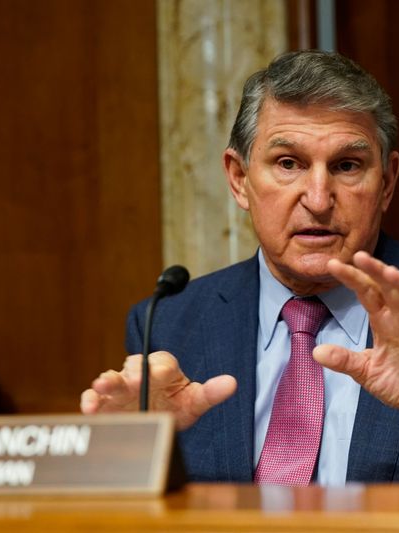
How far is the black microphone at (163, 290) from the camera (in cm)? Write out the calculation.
Edges: (184, 266), (139, 408)
True size across the line of sight ~ 14.0 cm
Size in pixels = sqrt((184 - 139)**2 + (408 - 266)**2) = 149 px
Focal length ~ 3800 px
Distance = focal length * true size / size in pixels = 3800 * 14.0 / 149 = 357.0 cm
